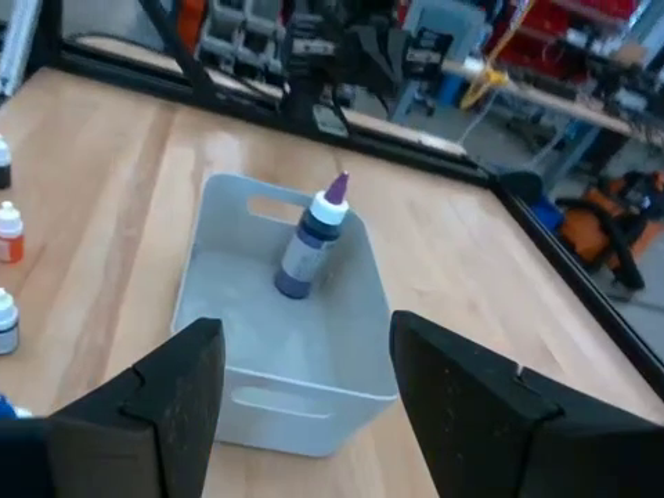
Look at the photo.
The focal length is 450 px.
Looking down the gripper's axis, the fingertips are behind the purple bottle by 24.1 cm.
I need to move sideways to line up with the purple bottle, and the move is 2.9 cm to the right.
